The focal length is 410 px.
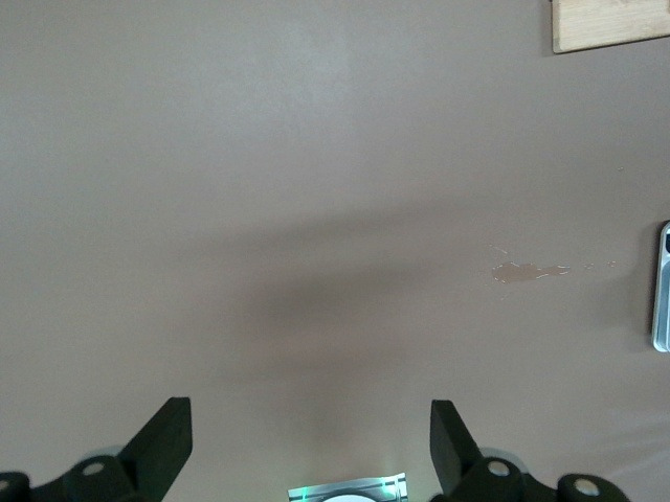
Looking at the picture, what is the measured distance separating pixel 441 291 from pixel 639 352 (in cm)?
33.7

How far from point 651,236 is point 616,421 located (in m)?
0.311

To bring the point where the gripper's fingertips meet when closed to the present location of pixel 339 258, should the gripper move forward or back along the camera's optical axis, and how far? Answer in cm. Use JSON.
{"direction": "forward", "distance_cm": 39.3}

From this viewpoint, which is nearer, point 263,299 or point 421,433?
point 263,299

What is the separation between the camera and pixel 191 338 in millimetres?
580

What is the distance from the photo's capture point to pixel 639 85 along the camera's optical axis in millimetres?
514

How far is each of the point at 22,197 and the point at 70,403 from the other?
0.307 metres

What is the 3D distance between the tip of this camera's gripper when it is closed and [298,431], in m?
0.517

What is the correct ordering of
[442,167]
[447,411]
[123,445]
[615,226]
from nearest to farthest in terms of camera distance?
1. [447,411]
2. [442,167]
3. [615,226]
4. [123,445]

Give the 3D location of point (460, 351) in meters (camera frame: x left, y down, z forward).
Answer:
(-0.183, 0.145, 0.607)

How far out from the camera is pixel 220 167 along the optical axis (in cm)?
51.6

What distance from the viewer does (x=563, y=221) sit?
0.559m

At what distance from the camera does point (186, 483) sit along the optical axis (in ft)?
2.135

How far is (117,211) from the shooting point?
0.525m

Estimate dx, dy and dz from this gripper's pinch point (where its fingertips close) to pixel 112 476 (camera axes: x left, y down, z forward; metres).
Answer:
(0.046, -0.007, -0.064)

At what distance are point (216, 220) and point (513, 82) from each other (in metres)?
0.419

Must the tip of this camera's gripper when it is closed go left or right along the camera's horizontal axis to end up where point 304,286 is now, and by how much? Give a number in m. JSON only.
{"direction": "left", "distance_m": 0.037}

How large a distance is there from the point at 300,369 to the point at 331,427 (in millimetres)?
113

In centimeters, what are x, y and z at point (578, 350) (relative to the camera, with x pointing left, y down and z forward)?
(-36.8, 14.6, 61.7)

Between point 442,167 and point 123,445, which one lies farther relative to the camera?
point 123,445

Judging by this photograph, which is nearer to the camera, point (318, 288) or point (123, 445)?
point (318, 288)

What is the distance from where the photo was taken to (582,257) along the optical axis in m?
0.575

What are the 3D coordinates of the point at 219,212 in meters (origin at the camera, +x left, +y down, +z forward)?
(0.156, -0.056, 0.532)

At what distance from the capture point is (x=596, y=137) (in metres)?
0.529

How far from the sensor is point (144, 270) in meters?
0.549

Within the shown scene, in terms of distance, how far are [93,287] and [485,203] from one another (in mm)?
545

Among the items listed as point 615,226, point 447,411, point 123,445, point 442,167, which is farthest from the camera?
point 123,445
